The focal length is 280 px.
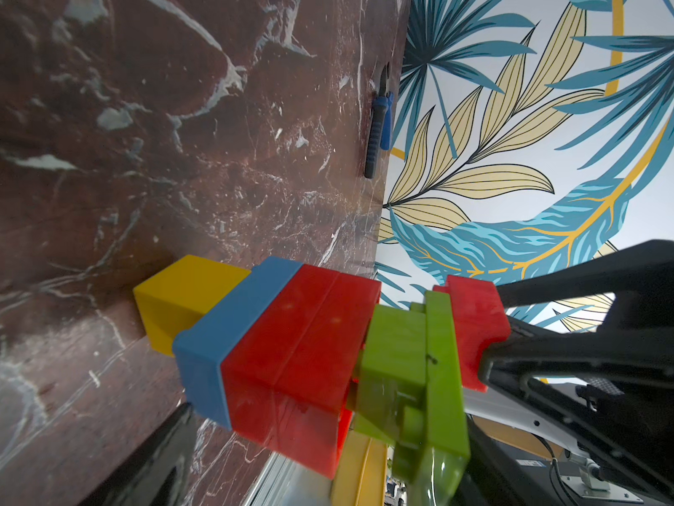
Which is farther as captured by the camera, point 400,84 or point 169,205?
point 400,84

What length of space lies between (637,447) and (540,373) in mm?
39

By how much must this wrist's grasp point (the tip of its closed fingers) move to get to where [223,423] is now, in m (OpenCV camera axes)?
(-0.032, 0.006, 0.001)

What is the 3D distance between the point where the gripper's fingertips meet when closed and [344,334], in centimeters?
2.6

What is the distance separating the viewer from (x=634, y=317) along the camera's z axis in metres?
0.13

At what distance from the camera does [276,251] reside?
0.774ft

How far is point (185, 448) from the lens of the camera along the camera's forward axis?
0.08m

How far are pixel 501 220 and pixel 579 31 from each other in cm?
33.3

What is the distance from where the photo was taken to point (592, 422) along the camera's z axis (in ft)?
0.35

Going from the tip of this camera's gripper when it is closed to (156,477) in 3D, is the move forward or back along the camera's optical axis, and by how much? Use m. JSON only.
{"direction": "back", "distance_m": 0.028}

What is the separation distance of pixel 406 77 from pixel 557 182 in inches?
14.80

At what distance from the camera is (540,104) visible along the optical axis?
1.925 ft

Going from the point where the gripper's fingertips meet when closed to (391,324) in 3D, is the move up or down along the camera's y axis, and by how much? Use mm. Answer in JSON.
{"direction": "up", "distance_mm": 26}

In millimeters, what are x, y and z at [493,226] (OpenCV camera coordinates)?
(352, -56, 676)

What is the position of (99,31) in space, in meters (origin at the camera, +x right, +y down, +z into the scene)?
(-0.081, -0.070, 0.089)

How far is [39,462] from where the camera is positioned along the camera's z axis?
0.311ft

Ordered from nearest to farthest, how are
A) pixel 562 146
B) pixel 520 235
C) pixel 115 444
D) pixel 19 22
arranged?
pixel 19 22 < pixel 115 444 < pixel 562 146 < pixel 520 235

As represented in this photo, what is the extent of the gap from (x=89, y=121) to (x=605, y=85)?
2.519ft

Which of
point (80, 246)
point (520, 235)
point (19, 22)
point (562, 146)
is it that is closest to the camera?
point (19, 22)

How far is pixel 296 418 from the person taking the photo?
82 millimetres

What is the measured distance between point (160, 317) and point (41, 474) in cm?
6.4

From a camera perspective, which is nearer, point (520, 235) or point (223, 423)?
point (223, 423)

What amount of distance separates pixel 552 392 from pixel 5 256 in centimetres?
18.7

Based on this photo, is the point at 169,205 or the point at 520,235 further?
the point at 520,235

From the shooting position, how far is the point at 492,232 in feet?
2.23

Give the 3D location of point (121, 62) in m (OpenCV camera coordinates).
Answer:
(-0.080, -0.066, 0.098)

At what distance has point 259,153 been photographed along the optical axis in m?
0.19
